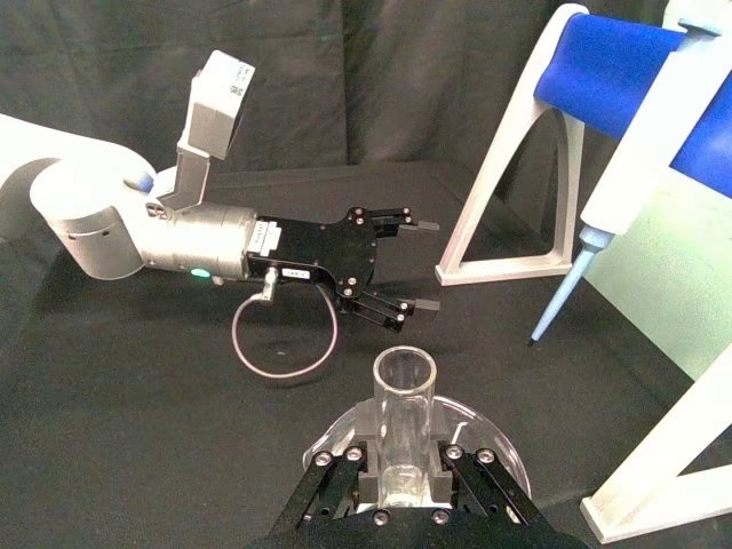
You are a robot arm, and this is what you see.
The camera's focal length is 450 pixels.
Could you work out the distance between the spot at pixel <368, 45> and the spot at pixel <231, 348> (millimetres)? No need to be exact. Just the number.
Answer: 504
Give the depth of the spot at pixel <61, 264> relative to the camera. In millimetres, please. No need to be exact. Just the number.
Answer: 512
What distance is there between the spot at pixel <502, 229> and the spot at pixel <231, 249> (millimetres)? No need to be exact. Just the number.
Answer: 405
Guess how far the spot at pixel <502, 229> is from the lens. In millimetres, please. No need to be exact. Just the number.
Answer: 615
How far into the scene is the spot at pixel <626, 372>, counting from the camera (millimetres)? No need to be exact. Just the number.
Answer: 411
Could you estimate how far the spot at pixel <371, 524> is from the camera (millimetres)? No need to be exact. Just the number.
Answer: 100
